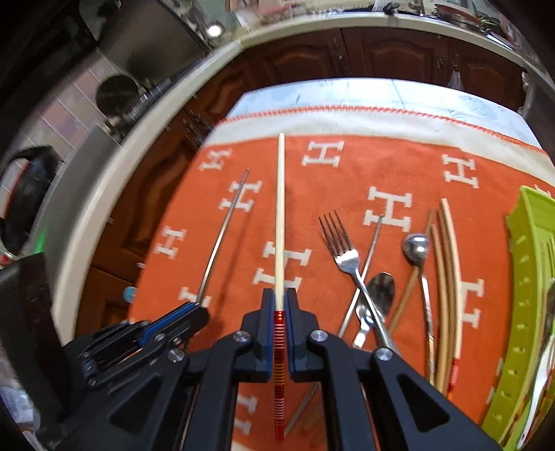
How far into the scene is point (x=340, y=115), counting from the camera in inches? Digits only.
10.4
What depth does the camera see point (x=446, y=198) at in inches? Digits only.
6.5
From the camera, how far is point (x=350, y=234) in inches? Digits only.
7.5
